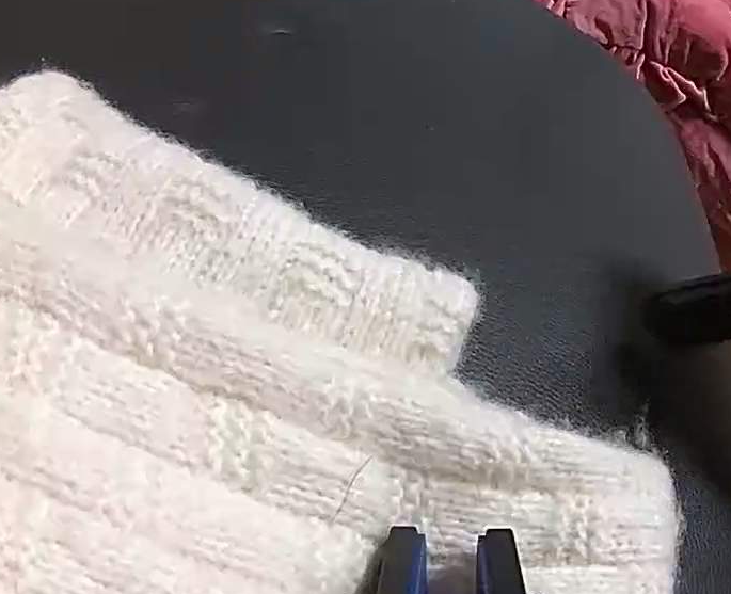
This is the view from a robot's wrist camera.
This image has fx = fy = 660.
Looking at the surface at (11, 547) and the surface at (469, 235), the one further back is the surface at (469, 235).
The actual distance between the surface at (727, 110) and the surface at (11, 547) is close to 0.875 metres.
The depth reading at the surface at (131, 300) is 0.129 metres.
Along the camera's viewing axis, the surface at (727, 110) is 0.734 metres out.
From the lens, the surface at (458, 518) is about 0.134 metres away.
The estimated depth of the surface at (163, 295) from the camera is 0.133 metres.
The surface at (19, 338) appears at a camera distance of 0.116 metres.
